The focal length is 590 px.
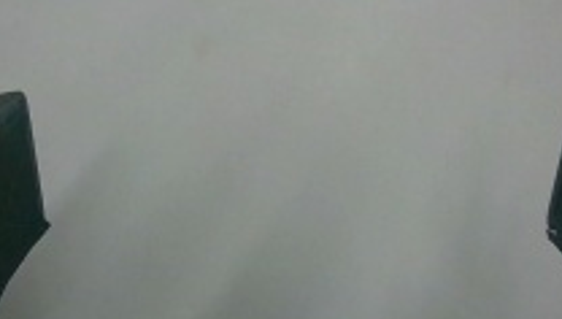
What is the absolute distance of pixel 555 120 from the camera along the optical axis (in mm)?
155

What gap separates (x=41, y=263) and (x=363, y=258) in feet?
0.247

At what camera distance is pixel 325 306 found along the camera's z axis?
0.129 metres

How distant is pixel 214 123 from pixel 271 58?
0.028 meters

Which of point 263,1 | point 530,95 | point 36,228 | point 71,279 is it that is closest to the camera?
point 36,228

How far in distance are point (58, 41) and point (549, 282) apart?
0.491 feet

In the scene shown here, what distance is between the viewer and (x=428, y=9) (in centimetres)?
17.9

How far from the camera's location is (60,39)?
17.8 centimetres

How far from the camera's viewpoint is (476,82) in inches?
6.42

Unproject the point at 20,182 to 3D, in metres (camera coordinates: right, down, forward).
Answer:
(-0.040, 0.004, 0.089)

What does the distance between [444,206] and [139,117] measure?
3.28 inches

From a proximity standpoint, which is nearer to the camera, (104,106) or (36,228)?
(36,228)

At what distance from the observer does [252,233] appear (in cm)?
13.9

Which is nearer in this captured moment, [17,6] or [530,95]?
[530,95]

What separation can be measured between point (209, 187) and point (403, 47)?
0.071 meters

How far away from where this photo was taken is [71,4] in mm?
186

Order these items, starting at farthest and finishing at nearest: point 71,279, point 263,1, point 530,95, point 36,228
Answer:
point 263,1, point 530,95, point 71,279, point 36,228

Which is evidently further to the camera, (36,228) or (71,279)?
(71,279)

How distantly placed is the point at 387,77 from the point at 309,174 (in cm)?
3.9

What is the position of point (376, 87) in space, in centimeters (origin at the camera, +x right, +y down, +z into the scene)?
(2.6, -2.0, 16.3)

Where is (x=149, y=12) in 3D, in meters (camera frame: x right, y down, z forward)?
(-0.041, -0.047, 0.183)

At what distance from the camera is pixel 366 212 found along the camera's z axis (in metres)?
0.142

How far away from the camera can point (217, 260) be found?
0.136 meters
